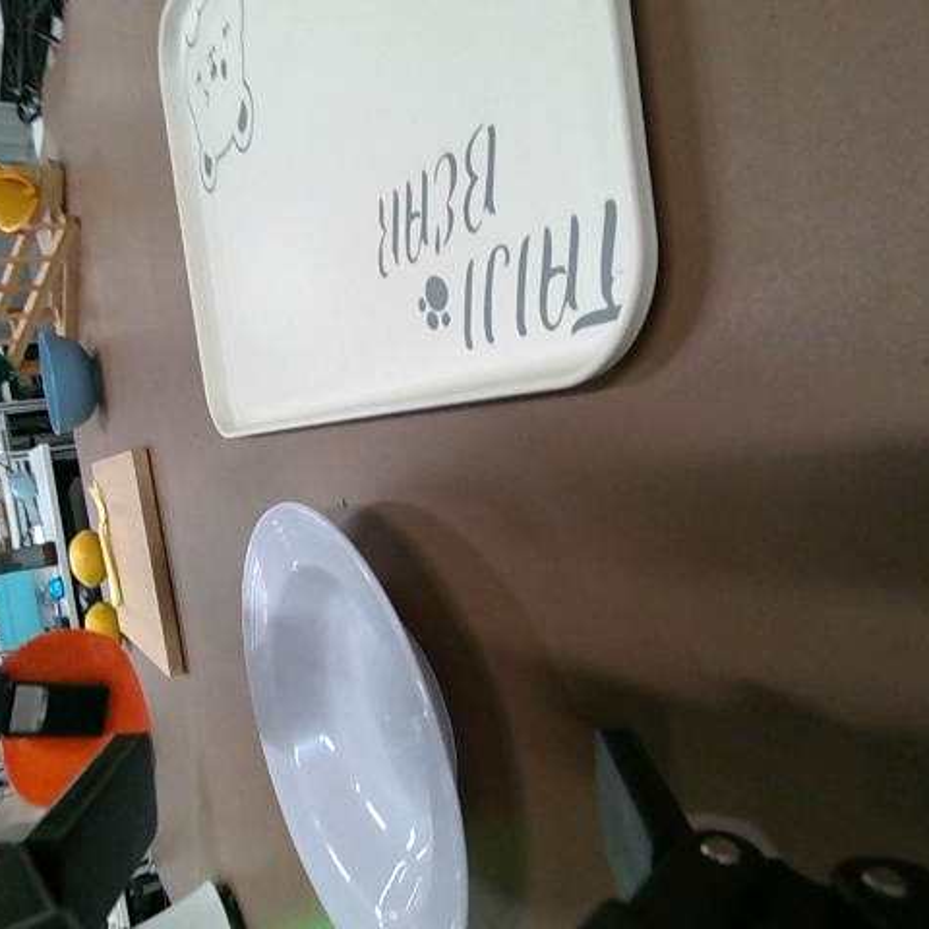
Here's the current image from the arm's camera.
How far is the plate at (351, 715) from where the picture was taken? Tell me briefly.
=> The distance between the lens and the plate at (351, 715) is 39.1 centimeters.
Left or right of the gripper: the plate at (351, 715)? Tell me briefly.
=> In the photo, the plate at (351, 715) is found to the left of the gripper.
